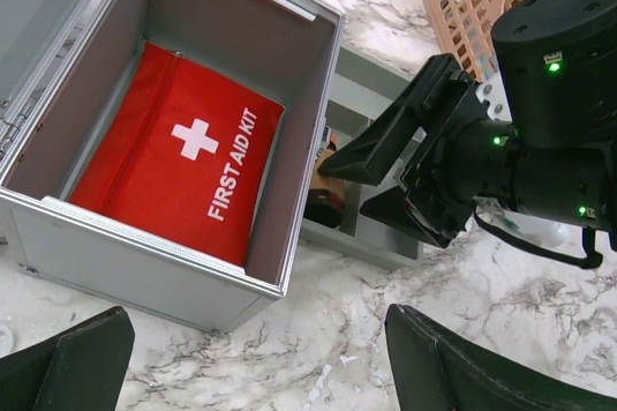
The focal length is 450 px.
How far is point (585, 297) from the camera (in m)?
0.540
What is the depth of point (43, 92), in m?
0.237
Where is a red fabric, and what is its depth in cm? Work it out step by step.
Position in the image: (141, 180)
Edges: (112, 123), (259, 180)
Apparent span = √((259 − 112)² + (180 − 123)²) = 158 px
Physical span ≈ 12.4 cm
Depth = focal length × physical span ÷ apparent span = 450 × 12.4 ÷ 158 = 35.3 cm
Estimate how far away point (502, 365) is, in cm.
9.2
